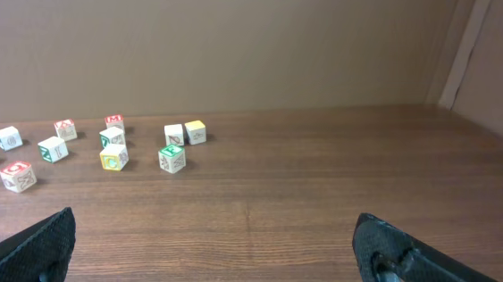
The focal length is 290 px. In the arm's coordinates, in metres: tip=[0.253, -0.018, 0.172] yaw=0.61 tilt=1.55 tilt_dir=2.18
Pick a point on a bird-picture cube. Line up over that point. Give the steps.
Bird-picture cube: at (17, 174)
Spot straight below the gripper: below the image
Gap right in the image ≈ -0.279 m
Gap up in the image ≈ 0.255 m
Image right, in the arm's axes = (cos(yaw), sin(yaw)) = (cos(0.61), sin(0.61)) = (0.820, 0.573)
Image up, in the arm's axes = (-sin(yaw), cos(yaw)) = (-0.573, 0.820)
Move = gap right × image right + gap up × image up = -0.279 × (0.820, 0.573) + 0.255 × (-0.573, 0.820) = (-0.375, 0.049) m
New position = tip + move = (0.253, -0.018) + (-0.375, 0.049) = (-0.122, 0.031) m
Distance to move = √((-0.375)² + 0.049²) = 0.378 m
Lined up already (within 0.02 m)? 0.378 ≥ 0.02, so no
